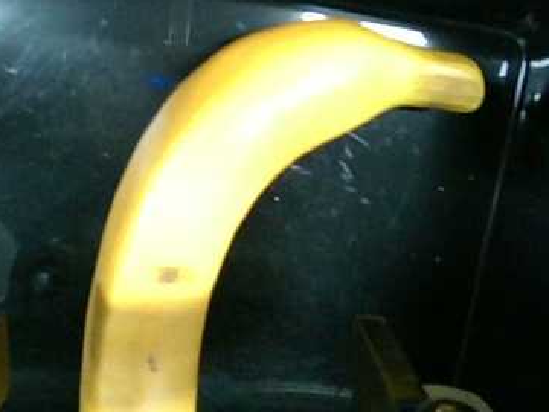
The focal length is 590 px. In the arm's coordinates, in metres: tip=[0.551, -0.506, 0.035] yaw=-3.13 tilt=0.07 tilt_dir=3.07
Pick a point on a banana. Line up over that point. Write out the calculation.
Banana: at (183, 258)
Going straight down, the gripper lands at: (179, 349)
Offset right in the image: about 0.001 m
Offset up in the image: about 0.027 m
Image right, in the arm's axes = (cos(yaw), sin(yaw)) = (cos(-3.13), sin(-3.13)) = (-1.000, -0.012)
Image up, in the arm's axes = (-sin(yaw), cos(yaw)) = (0.012, -1.000)
Move = offset right * image right + offset up * image up = 0.001 * (-1.000, -0.012) + 0.027 * (0.012, -1.000) = (-0.001, -0.027) m
Target = tip + move = (0.551, -0.506) + (-0.001, -0.027) = (0.550, -0.533) m
Length of the move = sqrt((-0.001)^2 + (-0.027)^2) = 0.027 m
Lined up already (within 0.02 m)? 0.027 >= 0.02, so no
